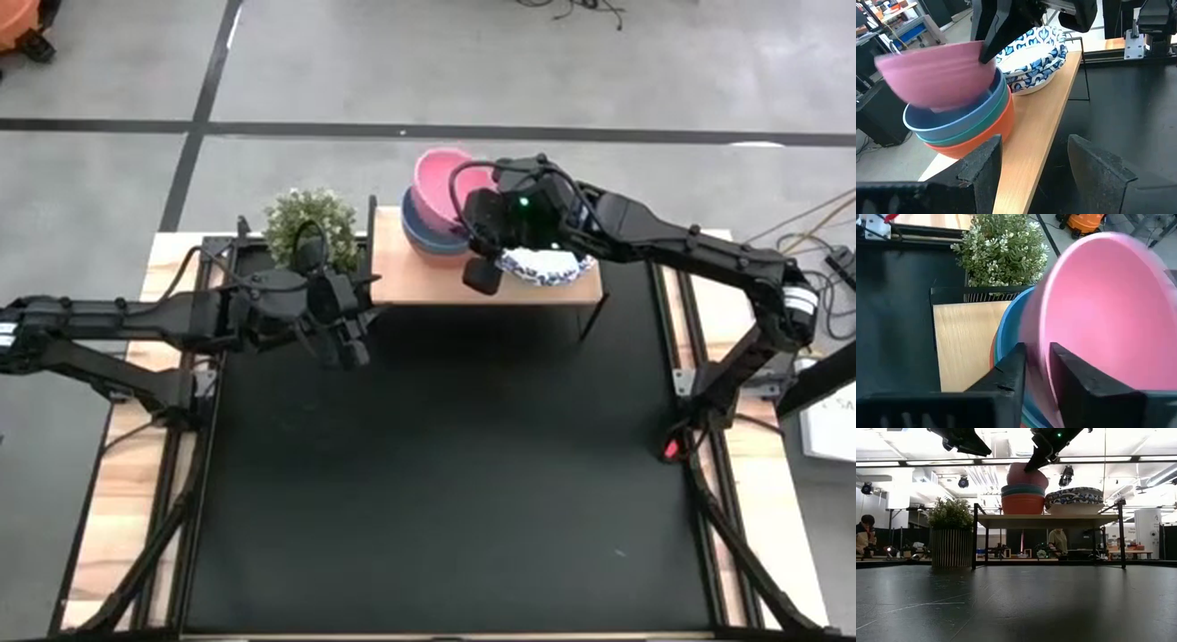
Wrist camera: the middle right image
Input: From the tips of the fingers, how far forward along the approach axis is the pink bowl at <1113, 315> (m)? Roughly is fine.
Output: It's 0.06 metres.
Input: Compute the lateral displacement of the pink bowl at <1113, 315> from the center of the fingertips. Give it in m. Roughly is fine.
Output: Something like 0.07 metres right.
